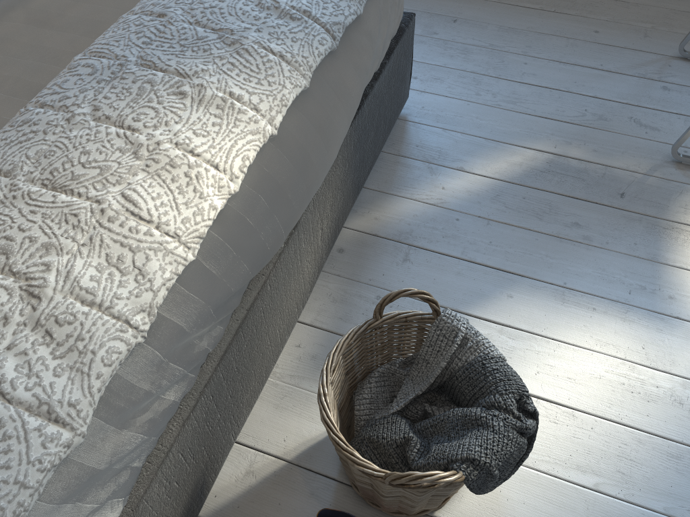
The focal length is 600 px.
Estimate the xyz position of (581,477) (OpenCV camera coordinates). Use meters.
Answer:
(0.47, 0.41, 1.18)

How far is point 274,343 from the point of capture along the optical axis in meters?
1.24

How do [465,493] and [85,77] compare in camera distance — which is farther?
[465,493]

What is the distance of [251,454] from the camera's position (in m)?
1.22

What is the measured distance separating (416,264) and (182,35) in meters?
0.76

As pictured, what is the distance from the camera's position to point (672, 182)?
1670 mm

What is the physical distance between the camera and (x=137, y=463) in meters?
0.84

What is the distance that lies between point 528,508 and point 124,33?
1.16 metres

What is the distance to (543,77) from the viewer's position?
198cm

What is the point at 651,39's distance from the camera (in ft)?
6.89

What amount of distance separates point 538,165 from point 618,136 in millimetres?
290

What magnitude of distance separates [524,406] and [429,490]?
203mm

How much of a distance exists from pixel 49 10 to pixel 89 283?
2.50ft

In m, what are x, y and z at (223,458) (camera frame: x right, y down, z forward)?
(-0.23, 0.36, 1.15)

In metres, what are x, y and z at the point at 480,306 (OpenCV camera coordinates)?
(0.32, 0.09, 1.43)

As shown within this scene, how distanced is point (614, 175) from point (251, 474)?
4.16 ft

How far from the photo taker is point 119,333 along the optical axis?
0.75m

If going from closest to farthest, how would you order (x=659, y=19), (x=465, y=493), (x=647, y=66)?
(x=465, y=493)
(x=647, y=66)
(x=659, y=19)

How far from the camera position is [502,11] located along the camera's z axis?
223cm

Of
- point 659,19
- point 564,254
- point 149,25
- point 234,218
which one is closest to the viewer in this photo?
point 234,218

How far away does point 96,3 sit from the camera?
1228mm

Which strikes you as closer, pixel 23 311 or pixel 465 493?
pixel 23 311

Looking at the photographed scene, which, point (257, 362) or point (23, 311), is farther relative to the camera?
point (257, 362)
